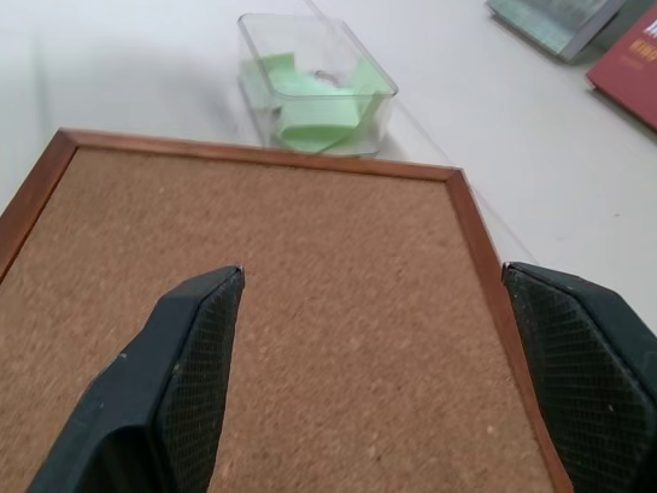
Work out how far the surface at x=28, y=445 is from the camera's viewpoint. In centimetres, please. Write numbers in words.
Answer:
nineteen centimetres
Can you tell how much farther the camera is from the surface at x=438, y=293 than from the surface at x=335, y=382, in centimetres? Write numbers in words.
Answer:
five centimetres
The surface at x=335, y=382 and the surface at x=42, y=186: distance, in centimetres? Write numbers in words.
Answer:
twenty-two centimetres
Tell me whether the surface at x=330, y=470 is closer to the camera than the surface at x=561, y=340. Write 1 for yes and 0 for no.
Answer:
0
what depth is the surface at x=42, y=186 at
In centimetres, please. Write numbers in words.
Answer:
twenty-nine centimetres
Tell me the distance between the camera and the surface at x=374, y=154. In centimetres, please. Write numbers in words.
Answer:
thirty-eight centimetres
